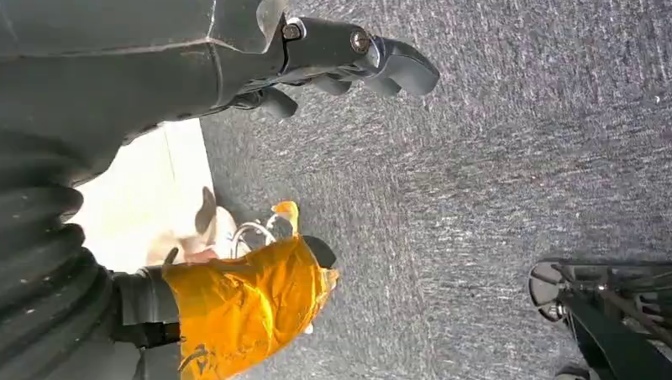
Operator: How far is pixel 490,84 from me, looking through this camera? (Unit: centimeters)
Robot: approx. 50.8cm
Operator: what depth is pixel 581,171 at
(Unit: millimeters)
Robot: approx. 449mm
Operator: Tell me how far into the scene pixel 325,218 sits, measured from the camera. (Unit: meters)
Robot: approx. 0.807m
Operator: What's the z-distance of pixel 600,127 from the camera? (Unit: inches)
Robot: approx. 16.8in
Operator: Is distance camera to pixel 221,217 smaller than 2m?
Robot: yes
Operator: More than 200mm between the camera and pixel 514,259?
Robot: yes
